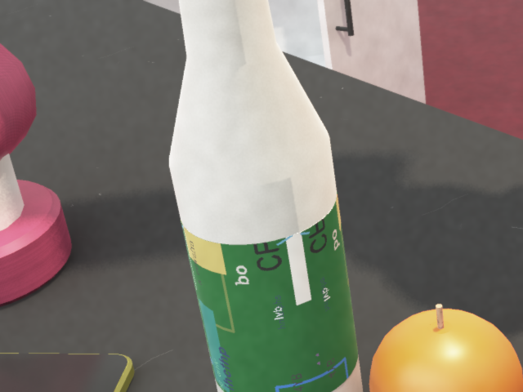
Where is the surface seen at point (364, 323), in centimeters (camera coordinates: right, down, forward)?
(5.1, 6.3, 52.0)

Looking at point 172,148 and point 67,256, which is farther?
point 67,256

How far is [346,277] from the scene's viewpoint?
0.412 metres

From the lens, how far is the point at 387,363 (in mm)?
416

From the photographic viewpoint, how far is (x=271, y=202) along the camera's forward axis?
14.59 inches

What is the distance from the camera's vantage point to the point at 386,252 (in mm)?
573

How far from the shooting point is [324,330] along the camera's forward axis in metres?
0.404

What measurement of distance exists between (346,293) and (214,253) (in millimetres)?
59

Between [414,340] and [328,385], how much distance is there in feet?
0.124

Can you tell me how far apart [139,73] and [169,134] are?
13.0 cm

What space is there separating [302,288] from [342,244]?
0.028 metres

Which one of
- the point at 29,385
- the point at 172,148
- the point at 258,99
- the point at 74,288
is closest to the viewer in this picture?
the point at 258,99

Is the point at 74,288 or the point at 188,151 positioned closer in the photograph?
the point at 188,151

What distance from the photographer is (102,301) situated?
573mm

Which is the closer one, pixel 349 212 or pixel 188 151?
pixel 188 151

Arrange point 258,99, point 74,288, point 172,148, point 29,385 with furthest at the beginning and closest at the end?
1. point 74,288
2. point 29,385
3. point 172,148
4. point 258,99

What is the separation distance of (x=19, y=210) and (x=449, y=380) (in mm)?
293

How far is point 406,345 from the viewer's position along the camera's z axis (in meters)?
0.414

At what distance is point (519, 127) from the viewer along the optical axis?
255.1 cm

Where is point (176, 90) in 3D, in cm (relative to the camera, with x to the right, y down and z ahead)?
(-6.6, -8.2, 82.0)

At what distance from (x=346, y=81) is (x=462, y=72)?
217.3 centimetres

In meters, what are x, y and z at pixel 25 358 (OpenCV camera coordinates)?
(-0.116, 0.080, 0.523)

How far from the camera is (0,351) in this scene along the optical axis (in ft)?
1.792
